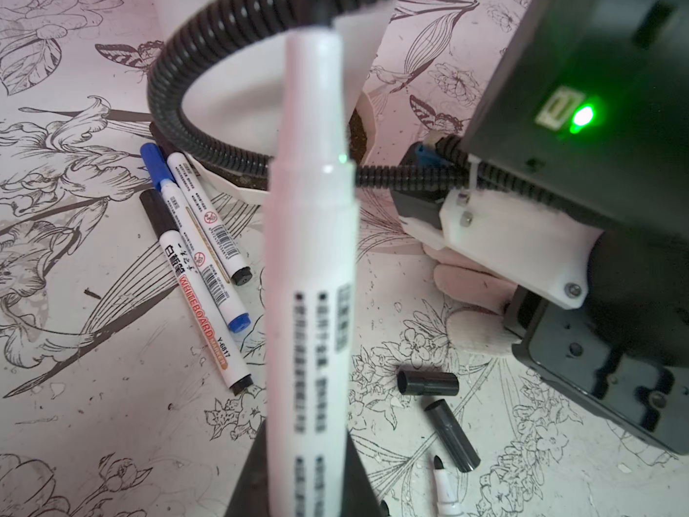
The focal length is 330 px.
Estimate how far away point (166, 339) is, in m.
0.193
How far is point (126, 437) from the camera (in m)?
0.170
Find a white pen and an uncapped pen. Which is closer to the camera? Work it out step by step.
White pen: at (311, 269), depth ~ 4.4 cm
Uncapped pen: at (450, 510), depth ~ 17.0 cm
Compare the depths: 4.4 < 17.0
Answer: white pen
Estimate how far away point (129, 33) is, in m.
0.302
